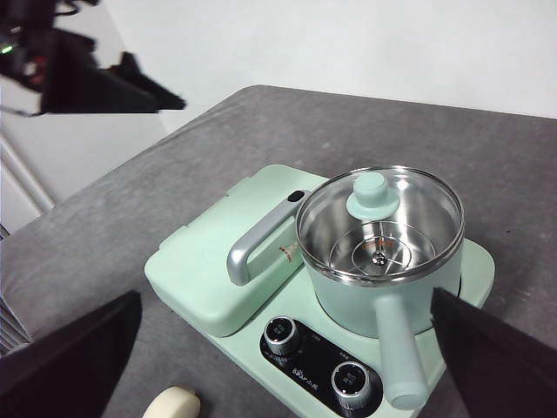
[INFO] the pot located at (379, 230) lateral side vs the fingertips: right
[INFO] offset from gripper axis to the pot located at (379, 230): 9.5 cm to the right; 9.2 cm down
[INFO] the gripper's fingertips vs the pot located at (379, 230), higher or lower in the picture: lower
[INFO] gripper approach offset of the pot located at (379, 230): 25.6 cm
